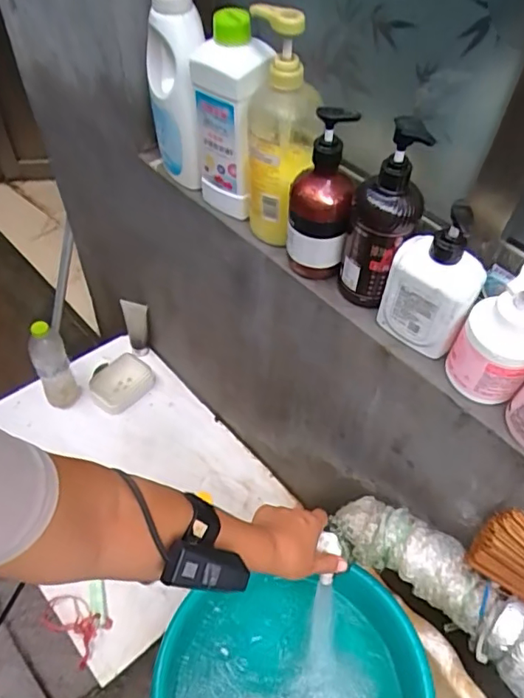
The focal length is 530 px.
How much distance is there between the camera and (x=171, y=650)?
0.739m

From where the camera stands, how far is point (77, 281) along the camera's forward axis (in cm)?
160.7

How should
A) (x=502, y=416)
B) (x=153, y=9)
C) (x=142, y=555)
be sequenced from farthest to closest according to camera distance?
(x=153, y=9)
(x=502, y=416)
(x=142, y=555)

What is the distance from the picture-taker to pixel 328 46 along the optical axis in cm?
60.2

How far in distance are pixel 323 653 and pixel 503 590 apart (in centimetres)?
29.6

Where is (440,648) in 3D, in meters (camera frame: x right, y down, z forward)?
(0.265, 0.445, 0.796)

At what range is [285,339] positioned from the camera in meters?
0.732

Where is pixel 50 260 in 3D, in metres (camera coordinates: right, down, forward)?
(-0.707, -0.295, 1.788)

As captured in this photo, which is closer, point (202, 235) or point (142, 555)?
point (142, 555)

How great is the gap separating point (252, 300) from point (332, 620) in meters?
0.478

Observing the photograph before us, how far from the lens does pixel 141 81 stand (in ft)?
2.304

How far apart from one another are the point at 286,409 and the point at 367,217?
40.0cm

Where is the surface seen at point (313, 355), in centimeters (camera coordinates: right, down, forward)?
(6.8, 0.8, 70.8)

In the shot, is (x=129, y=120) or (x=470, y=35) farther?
(x=129, y=120)

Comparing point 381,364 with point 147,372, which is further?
point 147,372

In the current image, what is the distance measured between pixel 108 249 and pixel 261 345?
501 mm

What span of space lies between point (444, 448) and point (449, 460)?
0.018 metres

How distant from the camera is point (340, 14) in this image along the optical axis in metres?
0.524

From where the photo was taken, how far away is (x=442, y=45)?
528 mm

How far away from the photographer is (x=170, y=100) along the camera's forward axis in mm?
678

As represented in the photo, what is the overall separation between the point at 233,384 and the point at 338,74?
554 millimetres

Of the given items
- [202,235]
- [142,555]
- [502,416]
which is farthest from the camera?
[202,235]

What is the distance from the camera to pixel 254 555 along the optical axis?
52.8 cm
